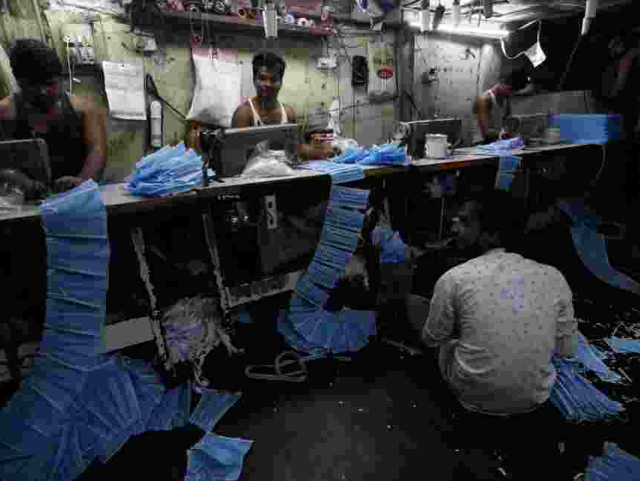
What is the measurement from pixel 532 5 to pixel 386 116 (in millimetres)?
2384

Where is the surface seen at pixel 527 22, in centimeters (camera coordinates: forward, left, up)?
(529, -327, 344)

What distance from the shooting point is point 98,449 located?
1.78 m

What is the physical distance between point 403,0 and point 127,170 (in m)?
4.90

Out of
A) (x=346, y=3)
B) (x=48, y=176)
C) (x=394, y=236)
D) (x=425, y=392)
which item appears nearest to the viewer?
(x=48, y=176)

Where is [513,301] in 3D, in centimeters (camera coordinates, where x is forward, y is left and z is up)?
(162, -93, -29)

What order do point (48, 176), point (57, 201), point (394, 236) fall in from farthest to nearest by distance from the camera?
point (394, 236), point (48, 176), point (57, 201)

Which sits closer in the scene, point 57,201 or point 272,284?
point 57,201

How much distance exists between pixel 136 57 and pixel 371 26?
11.7 feet

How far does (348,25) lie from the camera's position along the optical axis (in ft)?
16.9

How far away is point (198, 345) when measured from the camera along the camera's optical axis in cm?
230

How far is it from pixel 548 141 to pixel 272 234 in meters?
3.52

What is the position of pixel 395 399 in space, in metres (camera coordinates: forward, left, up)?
(2.18, -0.49, -1.05)

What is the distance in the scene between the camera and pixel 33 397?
165cm

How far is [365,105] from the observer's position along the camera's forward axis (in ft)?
18.4

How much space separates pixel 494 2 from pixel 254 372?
5467mm

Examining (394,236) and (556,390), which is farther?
(394,236)

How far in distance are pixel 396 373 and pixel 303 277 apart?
0.97 metres

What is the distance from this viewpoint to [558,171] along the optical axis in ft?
14.2

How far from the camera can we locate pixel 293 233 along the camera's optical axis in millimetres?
2699

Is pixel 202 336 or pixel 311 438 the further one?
pixel 202 336

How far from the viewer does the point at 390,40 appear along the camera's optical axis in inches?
221

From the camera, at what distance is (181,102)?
4164 millimetres
